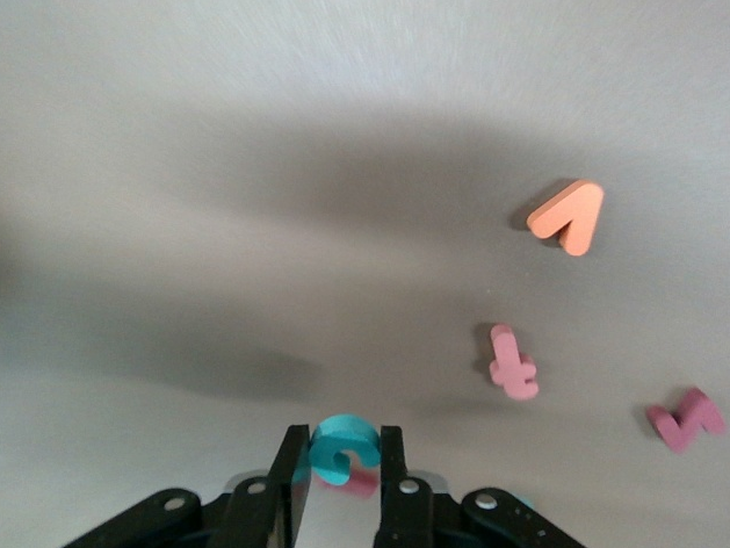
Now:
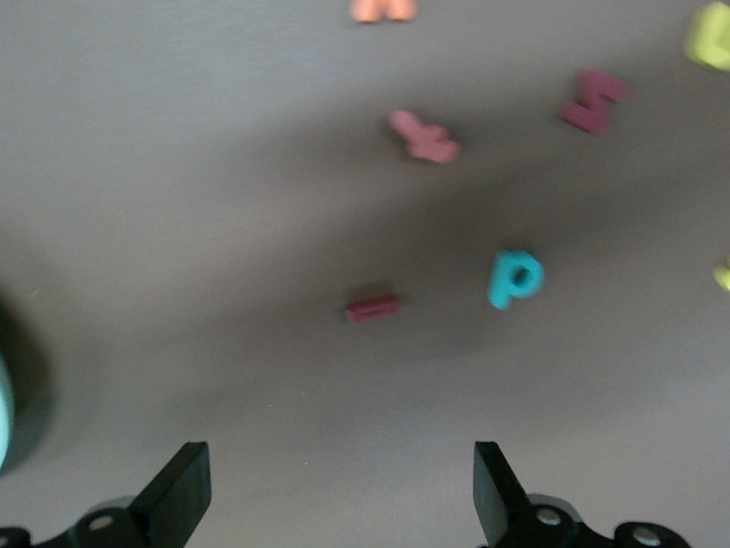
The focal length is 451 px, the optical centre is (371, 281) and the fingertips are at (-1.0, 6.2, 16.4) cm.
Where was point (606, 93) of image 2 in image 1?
[705, 422]
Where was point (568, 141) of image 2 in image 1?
[636, 443]
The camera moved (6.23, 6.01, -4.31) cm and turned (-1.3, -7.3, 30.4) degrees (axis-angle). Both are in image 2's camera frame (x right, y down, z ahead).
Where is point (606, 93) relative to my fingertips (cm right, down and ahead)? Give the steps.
In image 1: (705, 422)
Lens distortion: small
Without the rotation = (705, 422) rotated by (1.3, 7.3, -30.4) degrees = (828, 202)
Parallax in x = 828 − 606 = 222 px
Pixels from centre = 828 − 371 = 457 px
Depth = (focal length × move right − pixels from centre × move ahead) / parallax = (451 × 6.23 − 457 × (-4.31)) / 222 = (2809.73 − (-1969.67)) / 222 = 4779.4 / 222 = 21.5 cm
Right of the camera ≈ 11.3 cm
Down from the camera ≈ -9.1 cm
Offset = (right, down, depth) − fingertips = (11.3, -9.1, 21.5) − (-1.0, 6.2, 16.4) = (12.3, -15.3, 5.1) cm
Is that point where the fingertips would close? no
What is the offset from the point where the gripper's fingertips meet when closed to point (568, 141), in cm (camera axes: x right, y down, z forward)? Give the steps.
In image 1: (636, 443)
Lens distortion: small
Without the rotation = (636, 443) rotated by (1.3, 7.3, -30.4) degrees = (766, 261)
Parallax in x = 766 − 568 = 198 px
Pixels from centre = 766 − 371 = 395 px
Depth = (focal length × move right − pixels from centre × move ahead) / parallax = (451 × 6.23 − 395 × (-4.31)) / 198 = (2809.73 − (-1702.45)) / 198 = 4512.18 / 198 = 22.8 cm
Right of the camera = (x − centre x) × depth / focal length = (568 − 371) × 22.8 / 451 = 10.0 cm
Down from the camera = (y − centre y) × depth / focal length = (141 − 281) × 22.8 / 451 = -7.1 cm
Offset = (right, down, depth) − fingertips = (10.0, -7.1, 22.8) − (-1.0, 6.2, 16.4) = (11.0, -13.3, 6.4) cm
Is that point where the fingertips would close? no
